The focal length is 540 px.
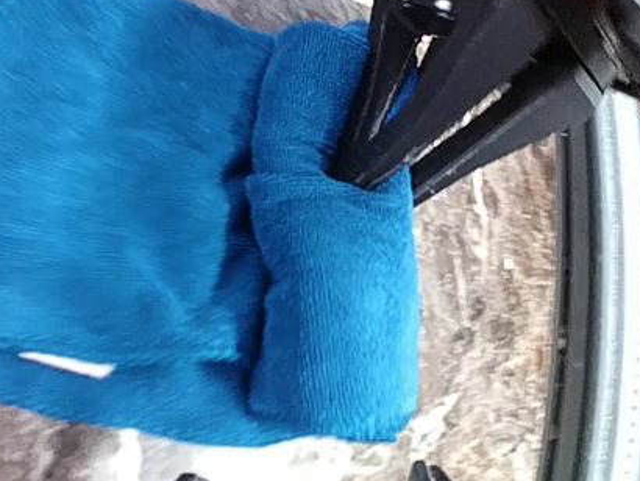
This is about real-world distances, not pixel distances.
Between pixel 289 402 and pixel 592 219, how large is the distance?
0.260 metres

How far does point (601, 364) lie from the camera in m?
0.290

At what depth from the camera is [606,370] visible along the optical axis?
0.288 m

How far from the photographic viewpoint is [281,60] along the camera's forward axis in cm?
17.1

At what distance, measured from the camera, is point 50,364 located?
0.443ft

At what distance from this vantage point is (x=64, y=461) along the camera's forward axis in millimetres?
138

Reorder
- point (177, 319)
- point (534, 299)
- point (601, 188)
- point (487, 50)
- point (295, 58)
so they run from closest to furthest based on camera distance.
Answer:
point (487, 50) < point (177, 319) < point (295, 58) < point (534, 299) < point (601, 188)

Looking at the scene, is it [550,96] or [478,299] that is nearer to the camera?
[550,96]

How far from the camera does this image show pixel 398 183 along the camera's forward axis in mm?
154

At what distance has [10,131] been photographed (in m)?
0.138

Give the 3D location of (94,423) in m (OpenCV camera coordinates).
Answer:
(-0.065, 0.054, 0.141)

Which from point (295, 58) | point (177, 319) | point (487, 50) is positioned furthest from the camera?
point (295, 58)

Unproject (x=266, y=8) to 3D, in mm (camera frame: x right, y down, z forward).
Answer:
(-22, -95, 206)

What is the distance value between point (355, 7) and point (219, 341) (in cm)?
16.7

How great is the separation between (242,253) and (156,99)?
5.8 cm

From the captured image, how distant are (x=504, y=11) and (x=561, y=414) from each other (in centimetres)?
22.7

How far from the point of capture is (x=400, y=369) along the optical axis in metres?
0.142

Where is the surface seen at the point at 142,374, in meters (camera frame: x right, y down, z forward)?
(-0.051, 0.039, 0.146)

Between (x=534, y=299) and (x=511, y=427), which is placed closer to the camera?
(x=511, y=427)

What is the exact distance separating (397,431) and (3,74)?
0.156 m

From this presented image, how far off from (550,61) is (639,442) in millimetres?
294

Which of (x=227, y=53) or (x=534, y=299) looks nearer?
(x=227, y=53)

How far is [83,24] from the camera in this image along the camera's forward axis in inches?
5.98
